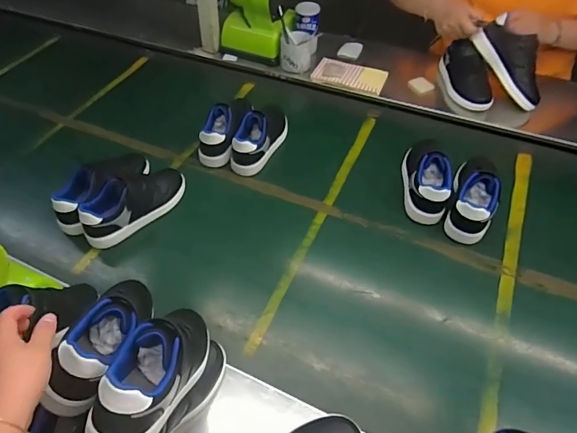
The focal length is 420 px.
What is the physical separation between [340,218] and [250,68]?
0.574m

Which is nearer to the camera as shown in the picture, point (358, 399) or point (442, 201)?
point (358, 399)

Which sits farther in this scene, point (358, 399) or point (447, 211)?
point (447, 211)

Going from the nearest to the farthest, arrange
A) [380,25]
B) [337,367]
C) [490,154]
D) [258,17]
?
[337,367], [490,154], [258,17], [380,25]

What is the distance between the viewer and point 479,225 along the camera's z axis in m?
0.817

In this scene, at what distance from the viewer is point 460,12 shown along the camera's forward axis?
1.024 meters

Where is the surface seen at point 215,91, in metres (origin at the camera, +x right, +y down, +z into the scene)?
(-0.217, -0.368, 1.230)

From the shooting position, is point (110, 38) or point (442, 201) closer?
point (442, 201)

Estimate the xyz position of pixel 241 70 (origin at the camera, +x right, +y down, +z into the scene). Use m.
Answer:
(-0.137, -0.416, 1.197)

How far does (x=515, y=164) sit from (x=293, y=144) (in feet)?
1.686

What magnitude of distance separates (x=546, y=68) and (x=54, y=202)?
1305mm

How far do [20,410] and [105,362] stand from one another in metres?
0.126

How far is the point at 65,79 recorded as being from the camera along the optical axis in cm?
116.8

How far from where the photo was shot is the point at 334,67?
114.4 cm

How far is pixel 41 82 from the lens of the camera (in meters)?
1.146

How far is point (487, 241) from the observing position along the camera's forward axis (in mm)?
822

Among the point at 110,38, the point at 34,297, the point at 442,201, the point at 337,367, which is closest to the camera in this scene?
the point at 34,297

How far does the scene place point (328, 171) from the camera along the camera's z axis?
105.1 cm

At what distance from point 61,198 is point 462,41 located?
99.7cm

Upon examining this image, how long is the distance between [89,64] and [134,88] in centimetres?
15.0

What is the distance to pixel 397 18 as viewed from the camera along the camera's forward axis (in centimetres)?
196.7

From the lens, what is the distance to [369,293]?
758 millimetres

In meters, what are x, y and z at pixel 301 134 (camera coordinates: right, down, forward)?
(0.034, -0.219, 1.126)
